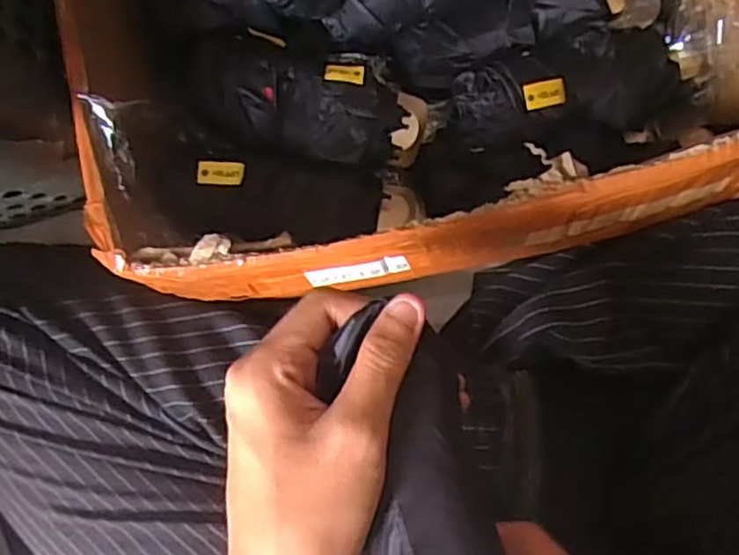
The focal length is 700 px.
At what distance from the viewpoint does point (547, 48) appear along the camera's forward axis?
0.490 m

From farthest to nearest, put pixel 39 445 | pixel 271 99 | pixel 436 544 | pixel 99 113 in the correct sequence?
pixel 271 99 → pixel 39 445 → pixel 99 113 → pixel 436 544

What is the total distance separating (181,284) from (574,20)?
0.332m

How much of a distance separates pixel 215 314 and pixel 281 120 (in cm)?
13.9

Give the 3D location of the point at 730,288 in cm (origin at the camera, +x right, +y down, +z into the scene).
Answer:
(21.5, 0.7, 41.5)

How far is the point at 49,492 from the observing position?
1.365 feet

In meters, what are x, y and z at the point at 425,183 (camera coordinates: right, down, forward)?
(0.041, -0.069, 0.511)

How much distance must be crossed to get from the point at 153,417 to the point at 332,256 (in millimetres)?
155

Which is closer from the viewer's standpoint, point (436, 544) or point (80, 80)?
point (436, 544)

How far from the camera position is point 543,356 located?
0.435m

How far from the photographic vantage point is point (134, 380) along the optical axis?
41.7 cm

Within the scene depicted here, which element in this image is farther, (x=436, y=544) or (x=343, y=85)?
(x=343, y=85)

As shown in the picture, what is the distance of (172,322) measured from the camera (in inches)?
16.86

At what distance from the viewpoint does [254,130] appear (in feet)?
1.536

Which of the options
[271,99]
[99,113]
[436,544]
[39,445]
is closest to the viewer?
[436,544]

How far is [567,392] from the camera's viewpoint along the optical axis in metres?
0.426

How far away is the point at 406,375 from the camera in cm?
26.7

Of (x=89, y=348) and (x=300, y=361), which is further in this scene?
(x=89, y=348)

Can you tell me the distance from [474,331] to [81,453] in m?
0.259

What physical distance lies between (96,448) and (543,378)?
0.274 meters

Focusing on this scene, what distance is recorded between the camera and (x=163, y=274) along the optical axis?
1.213 feet

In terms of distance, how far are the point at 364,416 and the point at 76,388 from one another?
24.2cm

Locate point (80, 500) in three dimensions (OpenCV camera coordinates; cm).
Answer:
(-17.2, 13.2, 41.3)
